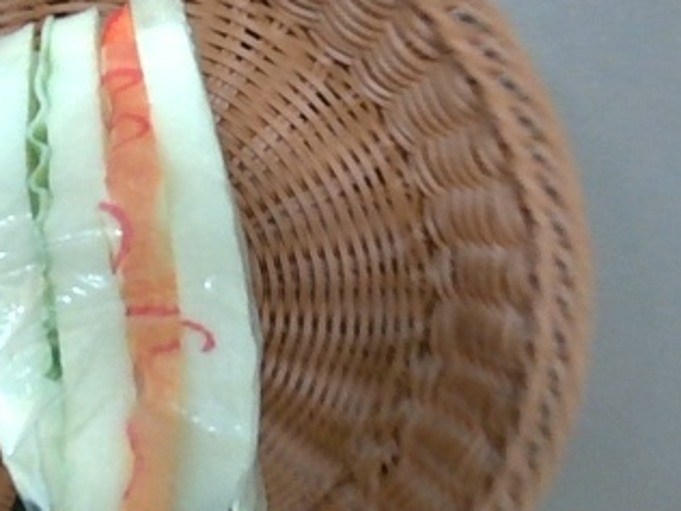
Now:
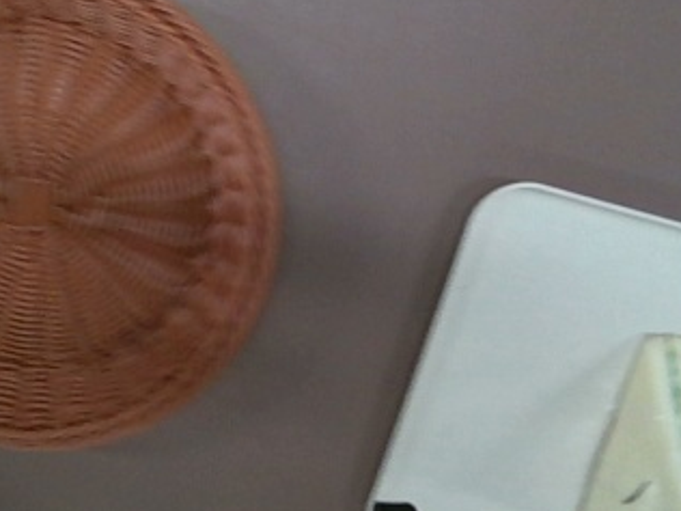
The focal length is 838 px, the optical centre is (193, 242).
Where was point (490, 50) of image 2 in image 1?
out of view
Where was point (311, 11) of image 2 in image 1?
[664, 78]
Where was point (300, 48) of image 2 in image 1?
[626, 135]
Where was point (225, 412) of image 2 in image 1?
out of view
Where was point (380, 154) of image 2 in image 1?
out of view
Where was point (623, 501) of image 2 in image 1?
out of view
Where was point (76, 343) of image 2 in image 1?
out of view
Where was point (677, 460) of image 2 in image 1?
out of view
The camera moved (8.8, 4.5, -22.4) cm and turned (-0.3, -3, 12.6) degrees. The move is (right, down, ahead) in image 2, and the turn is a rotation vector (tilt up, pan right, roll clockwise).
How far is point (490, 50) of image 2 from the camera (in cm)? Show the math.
In image 1: out of view, so can't triangulate
Estimated depth ≈ 49.7 cm
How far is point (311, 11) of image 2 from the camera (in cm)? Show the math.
In image 1: (664, 78)
Lens distortion: small
With the camera's turn undone = (664, 78) rotated by (0.3, 3, -12.6) degrees = (674, -38)
Disparity in x = 674 - 311 = 363 px
Pixels from centre = 674 - 193 = 481 px
Depth = (focal length · move right - pixels from centre · move ahead) / disparity = (838 · 8.8 - 481 · (-22.4)) / 363 = (7374.4 - (-10774.4)) / 363 = 18148.8 / 363 = 50.0 cm
